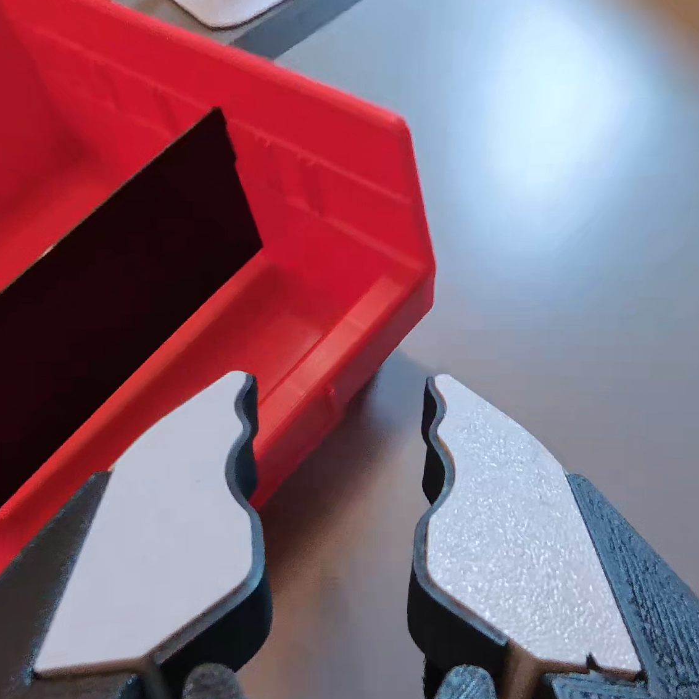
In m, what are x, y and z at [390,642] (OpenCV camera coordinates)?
(0.016, 0.110, 0.172)

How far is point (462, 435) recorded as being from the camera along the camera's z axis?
0.101 metres

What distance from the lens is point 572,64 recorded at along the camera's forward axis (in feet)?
1.076

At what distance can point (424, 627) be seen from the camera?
0.228 ft

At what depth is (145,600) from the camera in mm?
64

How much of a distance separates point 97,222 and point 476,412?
15.9cm

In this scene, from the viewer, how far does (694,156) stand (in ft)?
0.899

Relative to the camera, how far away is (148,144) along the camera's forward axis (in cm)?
27.6

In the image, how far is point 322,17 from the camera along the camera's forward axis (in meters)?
0.401

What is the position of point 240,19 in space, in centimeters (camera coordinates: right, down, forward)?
(-8.2, -24.2, 41.0)

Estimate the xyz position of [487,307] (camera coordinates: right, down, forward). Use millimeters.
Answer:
(66, -17, 244)

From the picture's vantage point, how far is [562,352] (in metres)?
0.225

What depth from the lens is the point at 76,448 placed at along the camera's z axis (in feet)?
0.752
